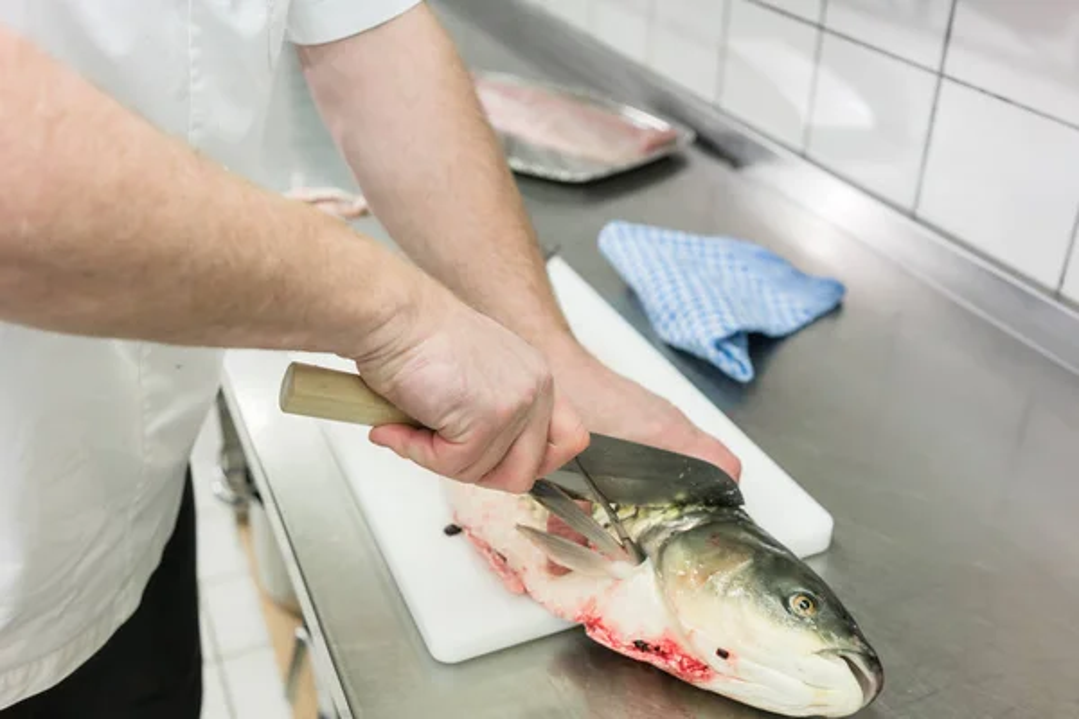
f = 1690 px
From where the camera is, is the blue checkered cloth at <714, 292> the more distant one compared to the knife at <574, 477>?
yes
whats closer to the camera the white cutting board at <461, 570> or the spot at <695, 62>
the white cutting board at <461, 570>
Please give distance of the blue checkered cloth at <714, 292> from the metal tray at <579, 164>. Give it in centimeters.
roughly 34.5 cm
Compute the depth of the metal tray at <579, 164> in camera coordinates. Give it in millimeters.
roughly 1685 mm
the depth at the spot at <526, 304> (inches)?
roughly 47.8 in
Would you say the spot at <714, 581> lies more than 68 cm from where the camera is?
yes
